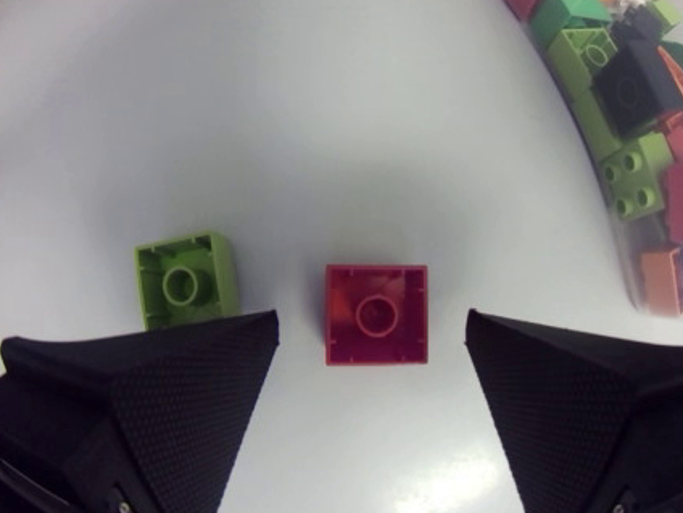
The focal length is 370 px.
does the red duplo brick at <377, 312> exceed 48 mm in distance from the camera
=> Yes
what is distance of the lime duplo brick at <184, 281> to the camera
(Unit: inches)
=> 4.9 in
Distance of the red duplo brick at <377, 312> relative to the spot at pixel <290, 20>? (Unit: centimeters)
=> 14.0 cm
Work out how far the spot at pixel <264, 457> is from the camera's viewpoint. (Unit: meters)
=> 0.126 m
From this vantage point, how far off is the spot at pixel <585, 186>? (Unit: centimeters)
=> 13.9 cm
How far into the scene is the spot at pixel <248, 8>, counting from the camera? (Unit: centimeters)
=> 15.1 cm
